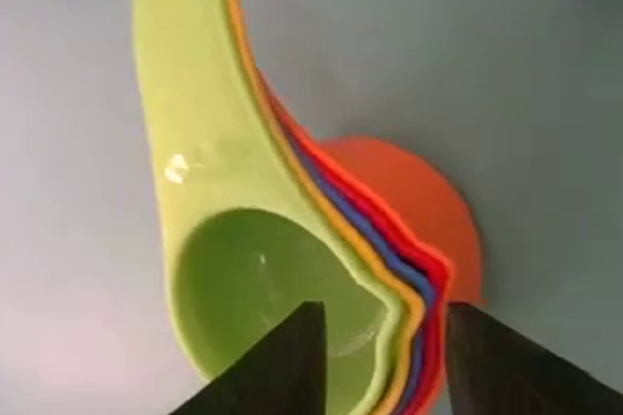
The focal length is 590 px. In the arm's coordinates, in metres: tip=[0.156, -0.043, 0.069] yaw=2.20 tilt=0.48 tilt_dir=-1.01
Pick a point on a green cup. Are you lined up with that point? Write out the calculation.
Green cup: pixel (256, 283)
Where the gripper would land: (496, 210)
Gap right in the picture ≈ -0.061 m
Gap up in the picture ≈ -0.020 m
Picture right, in the arm's axes = (cos(yaw), sin(yaw)) = (cos(2.20), sin(2.20)) = (-0.589, 0.808)
Picture up, in the arm's axes = (-sin(yaw), cos(yaw)) = (-0.808, -0.589)
Move = gap right · picture right + gap up · picture up = -0.061 · (-0.589, 0.808) + (-0.020) · (-0.808, -0.589) = (0.052, -0.038) m
Goal = tip + move = (0.156, -0.043) + (0.052, -0.038) = (0.208, -0.081) m
Length of the move = √(0.052² + (-0.038)²) = 0.064 m
Lined up (within 0.02 m)? 0.064 ≥ 0.02, so no
